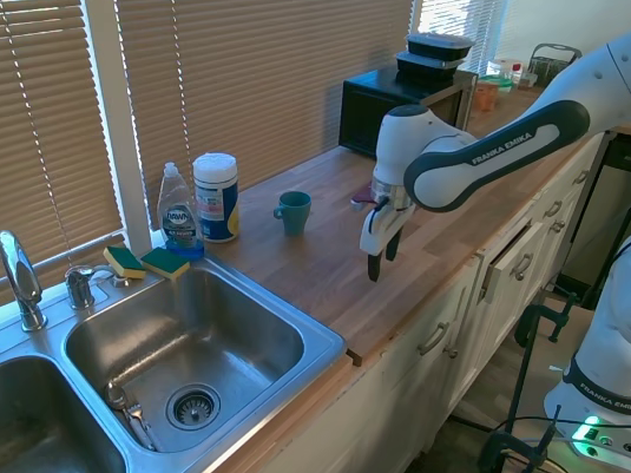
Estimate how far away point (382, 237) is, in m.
0.88
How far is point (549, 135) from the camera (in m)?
0.64
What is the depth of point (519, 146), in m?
0.66
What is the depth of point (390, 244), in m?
1.01
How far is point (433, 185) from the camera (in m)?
0.72
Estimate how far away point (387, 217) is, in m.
0.86
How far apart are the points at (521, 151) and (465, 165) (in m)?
0.07
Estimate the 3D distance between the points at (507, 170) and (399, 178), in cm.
19.6
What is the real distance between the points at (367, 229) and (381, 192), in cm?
7.4
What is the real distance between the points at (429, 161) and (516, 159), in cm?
11.5
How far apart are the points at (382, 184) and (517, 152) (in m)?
0.24
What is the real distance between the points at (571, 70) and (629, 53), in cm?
6.7
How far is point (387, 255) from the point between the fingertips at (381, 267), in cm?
4.1
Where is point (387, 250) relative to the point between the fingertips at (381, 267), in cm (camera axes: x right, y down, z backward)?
1.9, -3.3, -2.2
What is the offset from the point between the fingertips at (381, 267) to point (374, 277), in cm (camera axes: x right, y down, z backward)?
-2.5, 1.7, 3.8
